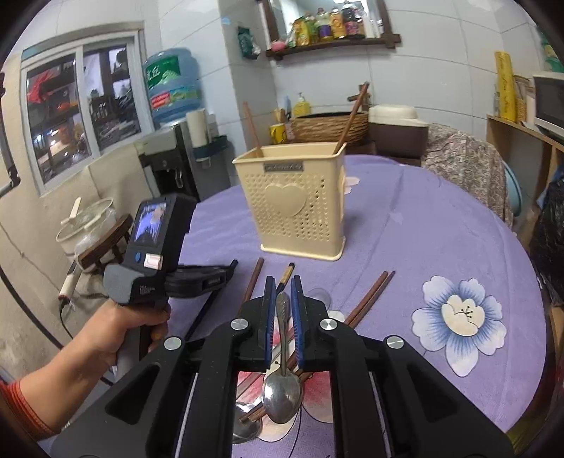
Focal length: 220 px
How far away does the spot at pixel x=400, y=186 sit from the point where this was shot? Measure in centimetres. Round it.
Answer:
45
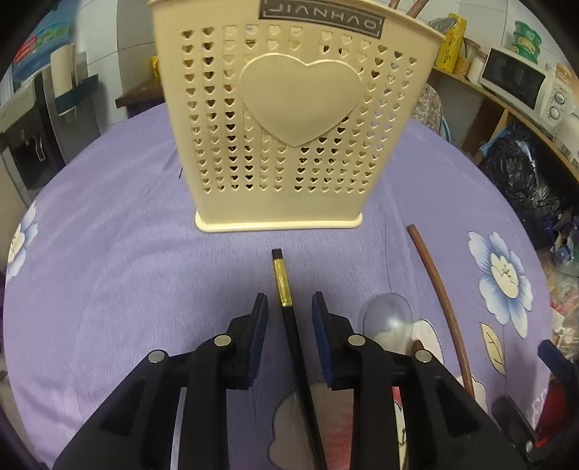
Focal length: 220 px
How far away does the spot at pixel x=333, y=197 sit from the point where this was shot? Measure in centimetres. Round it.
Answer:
15
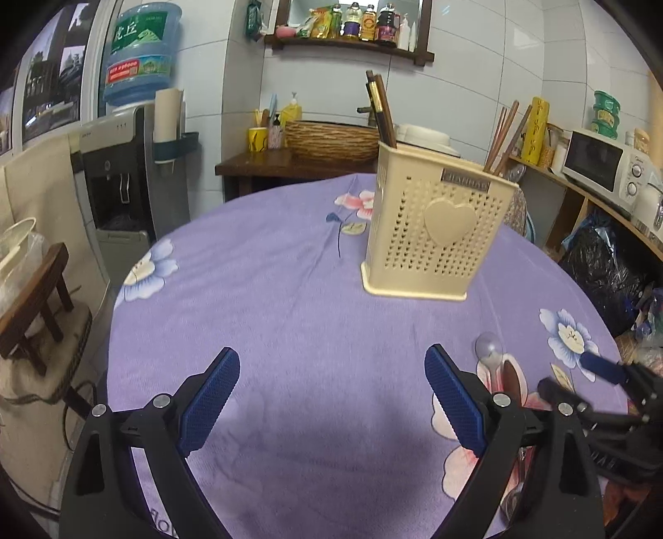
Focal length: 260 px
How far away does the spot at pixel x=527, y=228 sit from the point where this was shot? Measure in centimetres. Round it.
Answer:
90
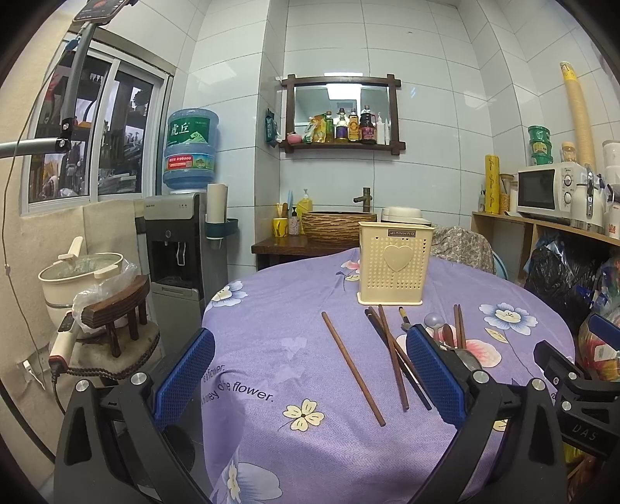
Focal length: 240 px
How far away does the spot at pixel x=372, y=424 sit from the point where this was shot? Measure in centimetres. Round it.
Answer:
18
